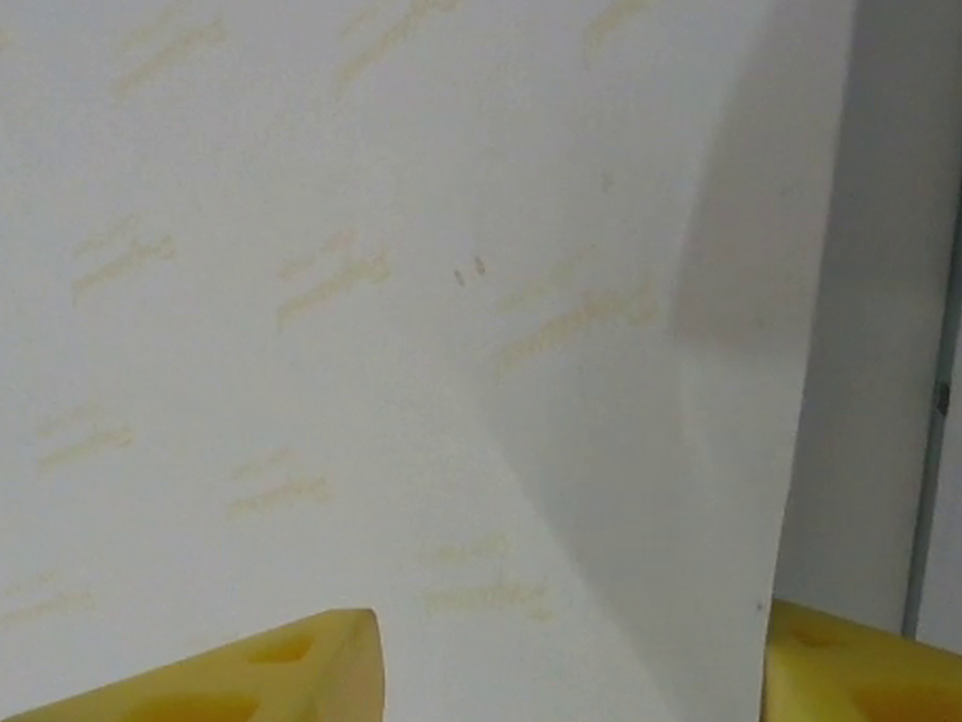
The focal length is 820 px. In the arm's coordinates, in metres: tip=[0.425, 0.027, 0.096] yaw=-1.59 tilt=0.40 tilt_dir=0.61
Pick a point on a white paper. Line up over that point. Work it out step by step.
White paper: pixel (352, 195)
Where the gripper would land: (623, 493)
Gap right in the image ≈ -0.051 m
Gap up in the image ≈ 0.054 m
Image right, in the arm's axes = (cos(yaw), sin(yaw)) = (cos(-1.59), sin(-1.59)) = (-0.019, -1.000)
Image up, in the arm's axes = (-sin(yaw), cos(yaw)) = (1.000, -0.019)
Move = gap right × image right + gap up × image up = -0.051 × (-0.019, -1.000) + 0.054 × (1.000, -0.019) = (0.055, 0.050) m
Target = tip + move = (0.425, 0.027) + (0.055, 0.050) = (0.480, 0.077) m
Distance to move = √(0.055² + 0.050²) = 0.074 m
Lined up already (within 0.02 m)? 0.074 ≥ 0.02, so no
